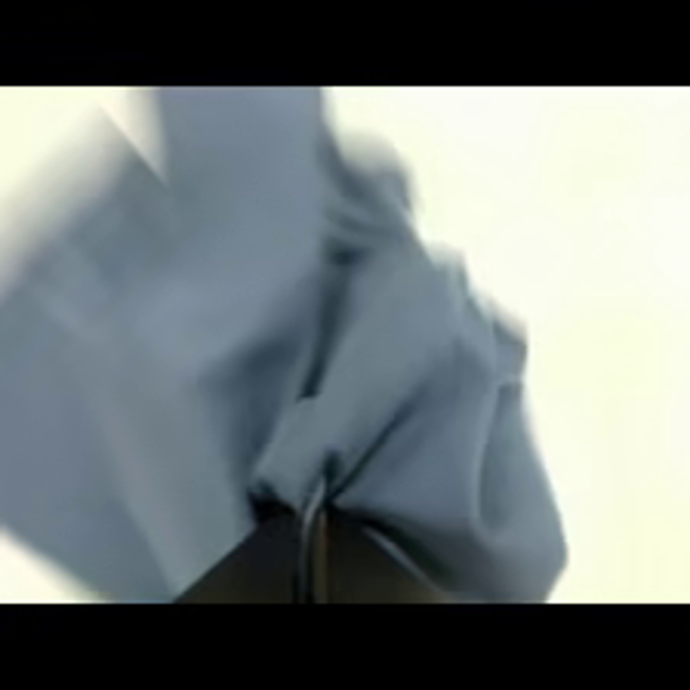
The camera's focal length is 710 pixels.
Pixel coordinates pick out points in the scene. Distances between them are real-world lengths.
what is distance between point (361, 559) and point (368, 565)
~3 mm
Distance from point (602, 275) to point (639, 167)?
Best guess: 57 mm.
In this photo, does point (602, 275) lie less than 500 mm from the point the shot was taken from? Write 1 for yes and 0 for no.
1
